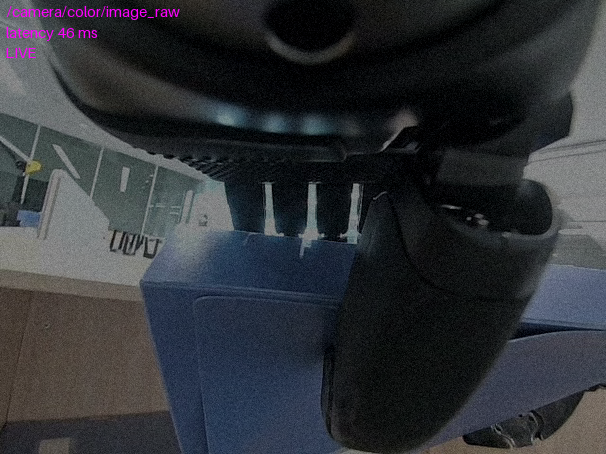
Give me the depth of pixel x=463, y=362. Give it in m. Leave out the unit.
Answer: 0.067
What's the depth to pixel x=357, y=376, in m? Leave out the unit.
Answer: 0.078
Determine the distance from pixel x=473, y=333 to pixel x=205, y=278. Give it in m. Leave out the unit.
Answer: 0.072
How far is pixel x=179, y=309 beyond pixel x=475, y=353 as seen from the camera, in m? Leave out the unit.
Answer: 0.020
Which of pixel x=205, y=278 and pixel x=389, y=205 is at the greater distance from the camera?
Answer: pixel x=205, y=278
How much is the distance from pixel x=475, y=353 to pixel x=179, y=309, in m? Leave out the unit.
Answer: 0.080
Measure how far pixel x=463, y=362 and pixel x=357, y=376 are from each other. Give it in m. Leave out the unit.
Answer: 0.027
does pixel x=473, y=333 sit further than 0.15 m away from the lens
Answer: No
